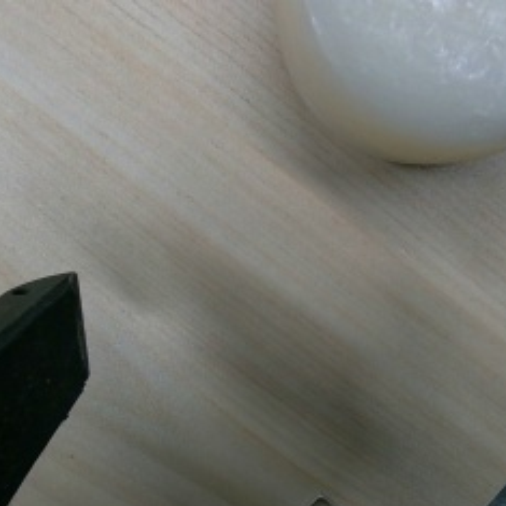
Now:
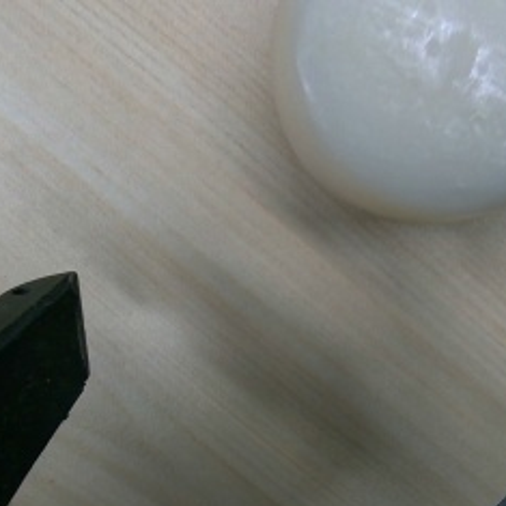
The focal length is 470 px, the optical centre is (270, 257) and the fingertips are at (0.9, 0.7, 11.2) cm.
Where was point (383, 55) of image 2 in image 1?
out of view
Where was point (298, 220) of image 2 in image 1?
[310, 175]
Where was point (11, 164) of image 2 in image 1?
[14, 132]
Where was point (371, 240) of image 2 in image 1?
[386, 192]
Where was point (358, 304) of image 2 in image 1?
[376, 260]
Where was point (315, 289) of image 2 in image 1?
[329, 247]
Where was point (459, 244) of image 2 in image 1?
[477, 192]
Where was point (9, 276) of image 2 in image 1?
[18, 248]
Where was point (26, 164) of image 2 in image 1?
[30, 131]
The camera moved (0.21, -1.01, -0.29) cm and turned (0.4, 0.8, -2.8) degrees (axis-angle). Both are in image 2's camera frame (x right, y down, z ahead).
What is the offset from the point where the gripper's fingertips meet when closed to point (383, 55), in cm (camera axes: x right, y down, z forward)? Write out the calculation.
Same point in image 1: out of view, so can't triangulate
Depth ~ 8.5 cm
Right of the camera = (x - centre x) * depth / focal length = (383 - 270) * 8.5 / 470 = 2.0 cm
Down from the camera = (y - centre y) * depth / focal length = (55 - 257) * 8.5 / 470 = -3.7 cm
Offset = (right, down, depth) - fingertips = (2.0, -3.7, 8.5) - (0.9, 0.7, 11.2) = (1.1, -4.4, -2.7) cm
Between the fingers? no
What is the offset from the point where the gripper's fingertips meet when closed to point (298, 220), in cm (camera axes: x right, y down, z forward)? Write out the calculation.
Same point in image 1: (310, 175)
Lens distortion: small
Corrected for the turn = (310, 175) rotated by (-0.4, -0.8, 2.8) degrees = (307, 180)
Disparity in y = 180 - 220 = -40 px
Pixels from centre = 180 - 257 = -77 px
Depth = (focal length * move down - pixels from centre * move ahead) / disparity = (470 * (-1.01) - (-77) * (-0.29)) / (-40) = (-474.7 - 22.33) / (-40) = -497.03 / (-40) = 12.4 cm
Right of the camera = (x - centre x) * depth / focal length = (298 - 270) * 12.4 / 470 = 0.7 cm
Down from the camera = (y - centre y) * depth / focal length = (220 - 257) * 12.4 / 470 = -1.0 cm
Offset = (right, down, depth) - fingertips = (0.7, -1.0, 12.4) - (0.9, 0.7, 11.2) = (-0.2, -1.7, 1.2) cm
Between the fingers? no
